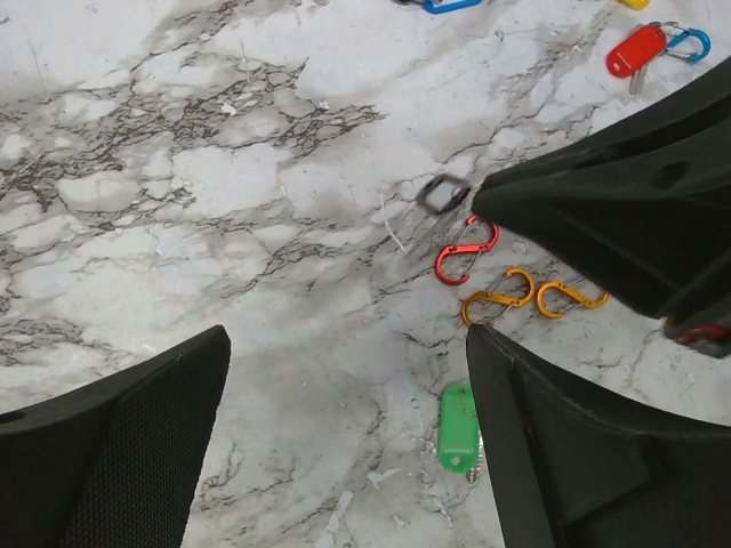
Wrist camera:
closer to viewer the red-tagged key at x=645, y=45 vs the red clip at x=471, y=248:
The red clip
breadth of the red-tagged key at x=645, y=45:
2.1 centimetres
